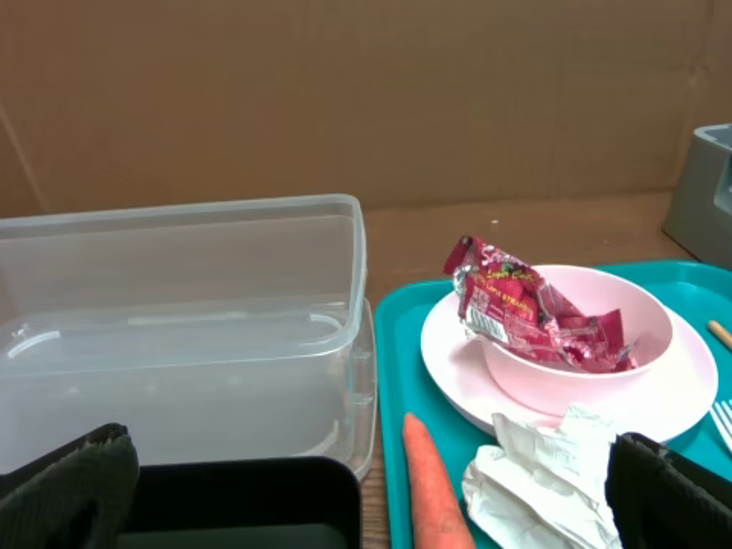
Question: Operator check: the white napkin near [532, 479] left or right of TCP?
Answer: right

Question: Measure the gap from the fingertips to the red crinkled snack wrapper near [516, 310].
Answer: roughly 250 millimetres

Question: In which lateral direction, left or right, does the orange carrot near [435, 488] sit relative to the gripper?
Answer: right

